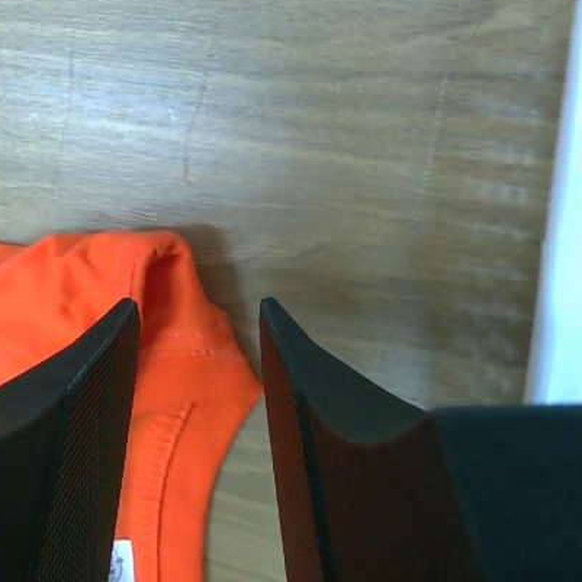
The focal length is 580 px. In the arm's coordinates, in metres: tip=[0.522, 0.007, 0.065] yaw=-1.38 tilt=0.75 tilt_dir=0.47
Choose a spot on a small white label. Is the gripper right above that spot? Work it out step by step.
Small white label: pixel (125, 553)
Where the gripper would land: (234, 277)
Error right in the picture ≈ -0.041 m
Error up in the picture ≈ -0.107 m
Picture right, in the arm's axes = (cos(yaw), sin(yaw)) = (cos(-1.38), sin(-1.38)) = (0.190, -0.982)
Picture up, in the arm's axes = (-sin(yaw), cos(yaw)) = (0.982, 0.190)
Move = error right × picture right + error up × picture up = -0.041 × (0.190, -0.982) + (-0.107) × (0.982, 0.190) = (-0.113, 0.020) m
New position = tip + move = (0.522, 0.007) + (-0.113, 0.020) = (0.409, 0.027) m
Distance to move = √((-0.113)² + 0.020²) = 0.115 m
Lined up (within 0.02 m)? 0.115 ≥ 0.02, so no
